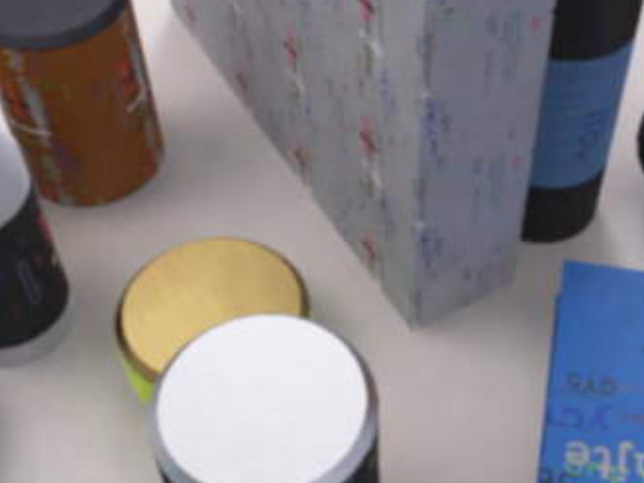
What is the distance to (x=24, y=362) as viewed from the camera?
18.70 inches

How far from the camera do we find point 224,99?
59.0 cm

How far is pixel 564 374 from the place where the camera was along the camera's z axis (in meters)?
0.430

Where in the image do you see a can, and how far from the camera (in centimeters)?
(271, 468), 31.4 centimeters

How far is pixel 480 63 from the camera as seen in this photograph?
37.2 cm

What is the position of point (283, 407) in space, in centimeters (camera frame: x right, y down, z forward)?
(-1.2, 5.2, 32.8)

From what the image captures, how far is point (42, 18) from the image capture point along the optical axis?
18.29 inches

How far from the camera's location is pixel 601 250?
50.5 cm

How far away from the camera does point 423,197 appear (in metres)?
0.410

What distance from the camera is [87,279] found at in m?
0.508
